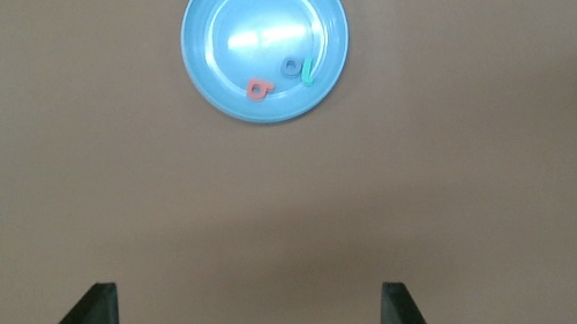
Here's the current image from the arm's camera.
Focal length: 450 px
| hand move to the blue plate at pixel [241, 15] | Left by 3.6 cm, up by 16.0 cm, forward by 39.5 cm. |
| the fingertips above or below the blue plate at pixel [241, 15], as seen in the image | Below. |
